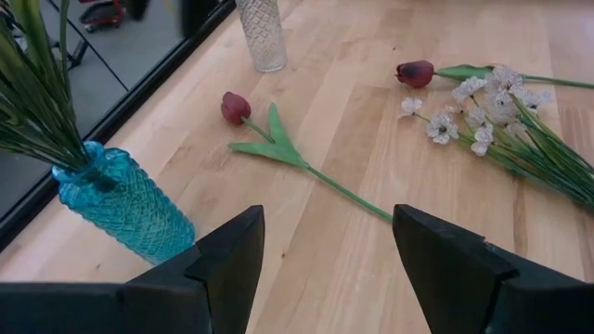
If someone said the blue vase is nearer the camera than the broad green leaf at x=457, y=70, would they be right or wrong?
Right.

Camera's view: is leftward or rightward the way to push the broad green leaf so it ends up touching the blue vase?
Leftward.

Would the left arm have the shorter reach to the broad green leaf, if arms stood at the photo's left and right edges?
No.

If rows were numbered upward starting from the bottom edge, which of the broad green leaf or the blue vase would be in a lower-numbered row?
The blue vase.

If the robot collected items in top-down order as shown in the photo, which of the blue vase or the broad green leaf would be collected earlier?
The broad green leaf.

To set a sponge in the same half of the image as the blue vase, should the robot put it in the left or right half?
Left.

